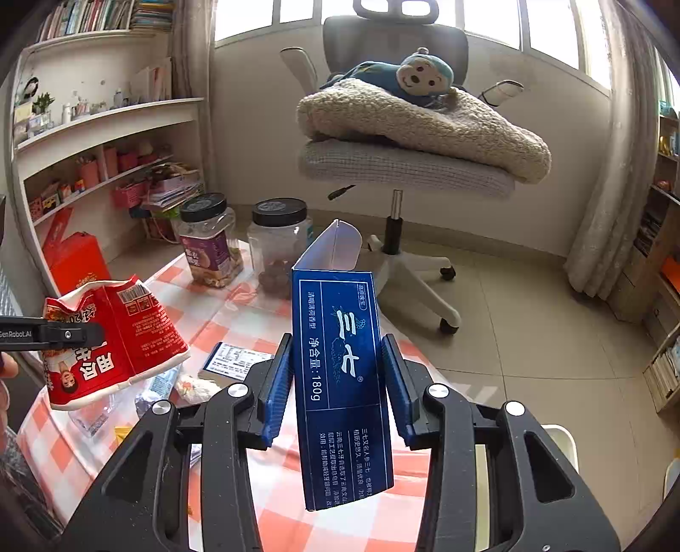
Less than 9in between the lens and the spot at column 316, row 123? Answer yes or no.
No.
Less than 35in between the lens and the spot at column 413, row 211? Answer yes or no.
No.
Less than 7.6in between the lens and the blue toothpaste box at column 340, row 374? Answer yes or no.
Yes.
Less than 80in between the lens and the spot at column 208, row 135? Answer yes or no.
Yes.
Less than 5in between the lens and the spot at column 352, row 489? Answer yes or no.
Yes.
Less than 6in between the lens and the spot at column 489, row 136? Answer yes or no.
No.
